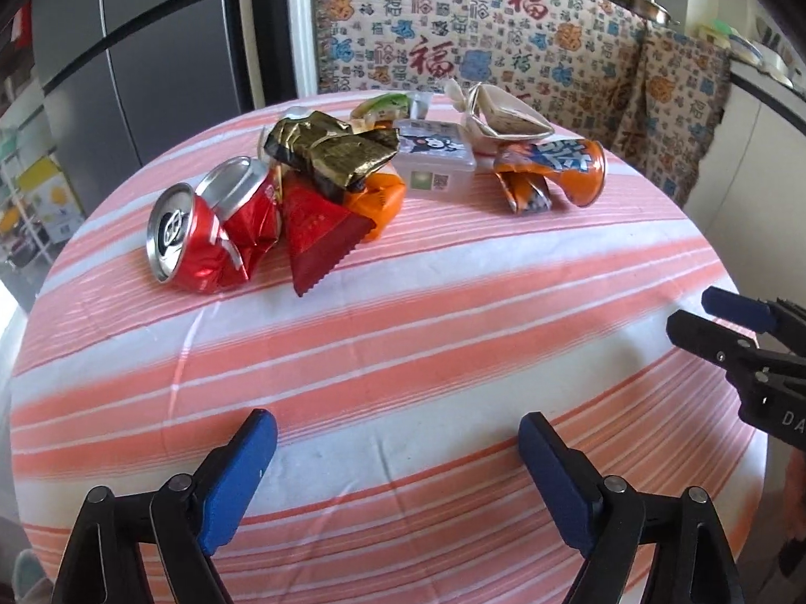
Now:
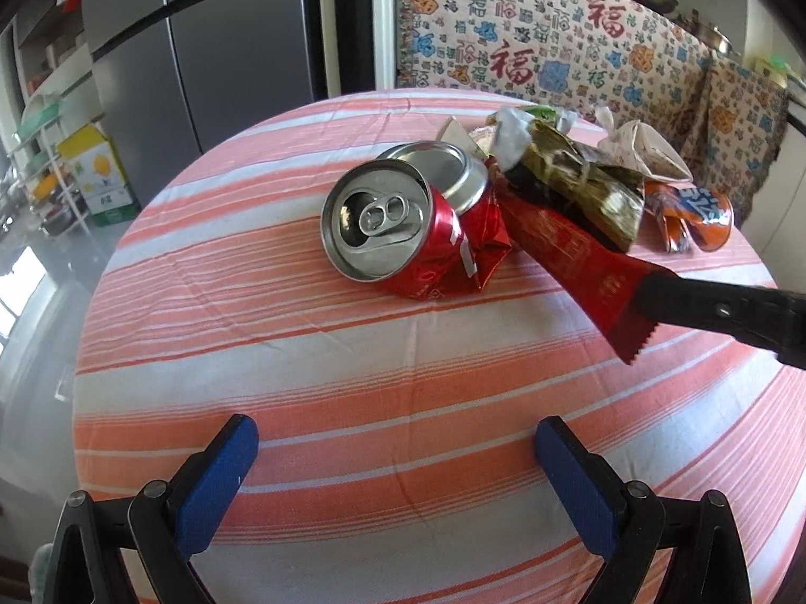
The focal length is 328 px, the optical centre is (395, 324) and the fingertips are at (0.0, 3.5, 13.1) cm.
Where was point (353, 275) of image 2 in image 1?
[161, 278]
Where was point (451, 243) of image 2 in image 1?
[211, 244]
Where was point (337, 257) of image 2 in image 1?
[156, 265]
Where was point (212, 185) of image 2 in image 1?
[113, 218]
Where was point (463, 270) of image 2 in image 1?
[233, 264]
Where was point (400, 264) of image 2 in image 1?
[176, 268]
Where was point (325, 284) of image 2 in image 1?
[157, 288]
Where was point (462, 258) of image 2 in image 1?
[230, 254]
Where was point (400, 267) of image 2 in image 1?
[176, 270]
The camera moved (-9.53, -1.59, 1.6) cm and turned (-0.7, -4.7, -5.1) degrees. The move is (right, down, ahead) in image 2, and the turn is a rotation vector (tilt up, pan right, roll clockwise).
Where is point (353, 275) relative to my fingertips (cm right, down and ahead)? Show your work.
In image 1: (161, 278)
Lens distortion: too large to triangulate
Depth ≈ 13.7 cm
Right of the camera = (x − centre x) × depth ÷ focal length = (353 − 395) × 13.7 ÷ 328 = -1.8 cm
Down from the camera = (y − centre y) × depth ÷ focal length = (275 − 324) × 13.7 ÷ 328 = -2.0 cm
From the fingertips = (right, down, depth) − fingertips = (-1.8, -2.0, 13.7) − (0.0, 3.5, 13.1) = (-1.8, -5.5, 0.6) cm
Between the fingers? no
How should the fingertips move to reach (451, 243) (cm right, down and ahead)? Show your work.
In image 1: (211, 244)
Lens distortion: too large to triangulate
Depth ≈ 12.8 cm
Right of the camera = (x − centre x) × depth ÷ focal length = (451 − 395) × 12.8 ÷ 328 = 2.2 cm
Down from the camera = (y − centre y) × depth ÷ focal length = (243 − 324) × 12.8 ÷ 328 = -3.2 cm
From the fingertips = (right, down, depth) − fingertips = (2.2, -3.2, 12.8) − (0.0, 3.5, 13.1) = (2.2, -6.7, -0.3) cm
Between the fingers? no
